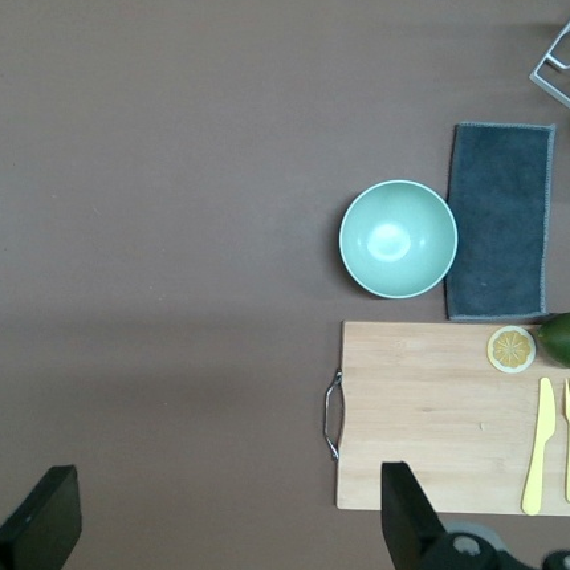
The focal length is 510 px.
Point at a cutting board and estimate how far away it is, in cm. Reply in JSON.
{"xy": [428, 404], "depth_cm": 62.9}
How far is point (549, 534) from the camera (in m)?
0.64
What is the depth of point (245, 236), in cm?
63.1
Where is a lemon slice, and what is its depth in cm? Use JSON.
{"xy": [511, 349], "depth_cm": 62.2}
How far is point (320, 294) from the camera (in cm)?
63.4
